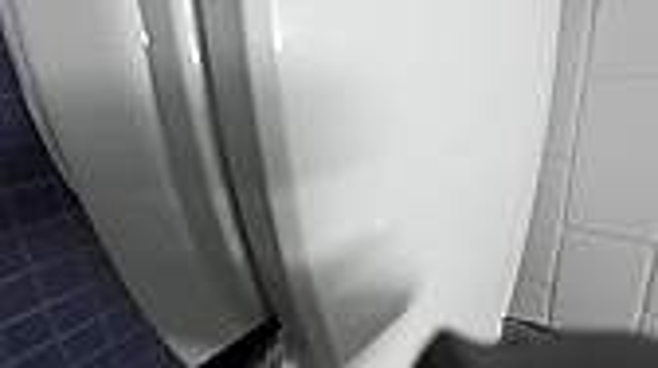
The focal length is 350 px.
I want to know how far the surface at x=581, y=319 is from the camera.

I'd say 15.9 inches.

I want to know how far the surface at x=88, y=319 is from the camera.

I'd say 19.2 inches.

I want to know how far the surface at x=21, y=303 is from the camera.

I'd say 16.9 inches.

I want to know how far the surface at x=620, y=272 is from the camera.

I'd say 14.5 inches.

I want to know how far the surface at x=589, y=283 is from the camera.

I'd say 15.4 inches.

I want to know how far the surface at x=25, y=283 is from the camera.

I'd say 16.9 inches.

